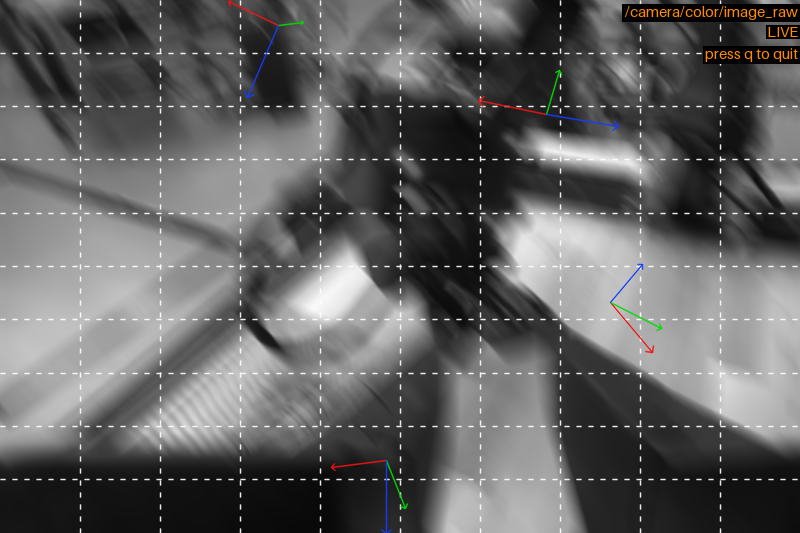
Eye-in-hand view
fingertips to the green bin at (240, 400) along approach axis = 9 inches
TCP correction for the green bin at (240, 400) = left by 7 inches / down by 7 inches
